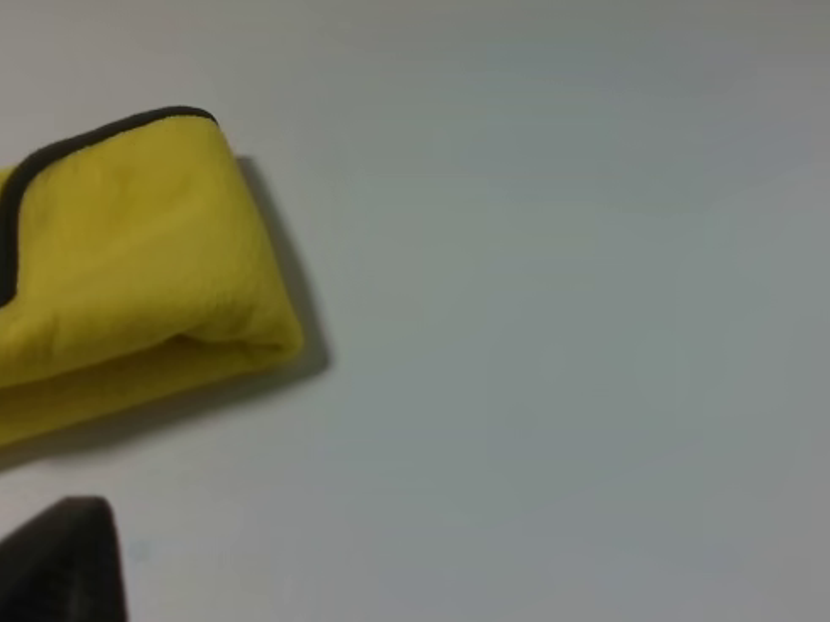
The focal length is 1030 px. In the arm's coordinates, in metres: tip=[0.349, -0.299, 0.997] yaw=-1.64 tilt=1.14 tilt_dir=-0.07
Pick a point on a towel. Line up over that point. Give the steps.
Towel: pixel (117, 262)
Going straight down, the gripper lands: below the image
Offset right in the image ≈ -0.146 m
Offset up in the image ≈ 0.246 m
Image right, in the arm's axes = (cos(yaw), sin(yaw)) = (cos(-1.64), sin(-1.64)) = (-0.069, -0.998)
Image up, in the arm's axes = (-sin(yaw), cos(yaw)) = (0.998, -0.069)
Move = offset right × image right + offset up × image up = -0.146 × (-0.069, -0.998) + 0.246 × (0.998, -0.069) = (0.256, 0.129) m
New position = tip + move = (0.349, -0.299) + (0.256, 0.129) = (0.605, -0.170) m
Distance to move = √(0.256² + 0.129²) = 0.287 m
Lined up already (within 0.02 m)? 0.287 ≥ 0.02, so no
